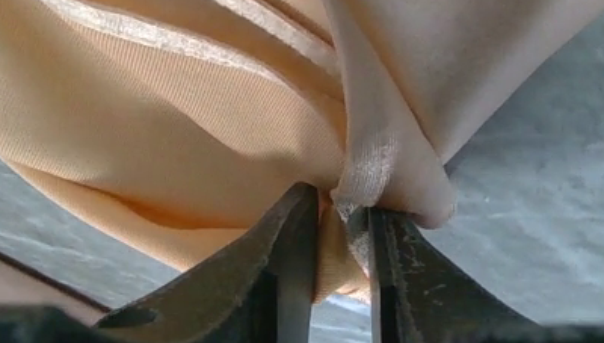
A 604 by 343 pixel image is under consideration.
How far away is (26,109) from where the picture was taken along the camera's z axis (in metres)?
0.137

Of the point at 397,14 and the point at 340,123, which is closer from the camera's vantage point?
the point at 397,14

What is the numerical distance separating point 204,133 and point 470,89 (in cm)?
6.0

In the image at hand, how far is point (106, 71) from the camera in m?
0.133

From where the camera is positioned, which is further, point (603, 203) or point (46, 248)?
point (46, 248)

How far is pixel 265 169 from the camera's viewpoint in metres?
0.145

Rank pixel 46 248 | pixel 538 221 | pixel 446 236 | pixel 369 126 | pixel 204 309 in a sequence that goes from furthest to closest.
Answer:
pixel 46 248
pixel 446 236
pixel 538 221
pixel 369 126
pixel 204 309

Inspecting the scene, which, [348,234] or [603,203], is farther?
[348,234]

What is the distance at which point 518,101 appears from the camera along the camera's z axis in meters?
0.110

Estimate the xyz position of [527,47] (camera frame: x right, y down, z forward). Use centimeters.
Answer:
(3.4, -1.9, 9.4)

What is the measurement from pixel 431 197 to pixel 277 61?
0.130ft

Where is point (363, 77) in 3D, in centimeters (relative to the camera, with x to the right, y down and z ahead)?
(1.0, -1.5, 10.4)

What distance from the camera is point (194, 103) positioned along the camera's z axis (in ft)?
0.435

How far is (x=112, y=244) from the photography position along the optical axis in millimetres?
273

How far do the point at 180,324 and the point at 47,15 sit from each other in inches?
3.00

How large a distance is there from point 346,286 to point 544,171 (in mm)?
60

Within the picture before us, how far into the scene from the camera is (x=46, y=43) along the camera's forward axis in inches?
5.08

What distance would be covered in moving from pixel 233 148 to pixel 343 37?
0.050 meters

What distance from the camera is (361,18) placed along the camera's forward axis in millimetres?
100

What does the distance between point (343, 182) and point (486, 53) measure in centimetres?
4.1

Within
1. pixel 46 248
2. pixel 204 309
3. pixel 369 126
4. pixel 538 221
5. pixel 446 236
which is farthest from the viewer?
pixel 46 248

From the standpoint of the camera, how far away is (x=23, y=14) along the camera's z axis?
125 millimetres

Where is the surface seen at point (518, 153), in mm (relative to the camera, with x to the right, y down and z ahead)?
(42, -3, 123)
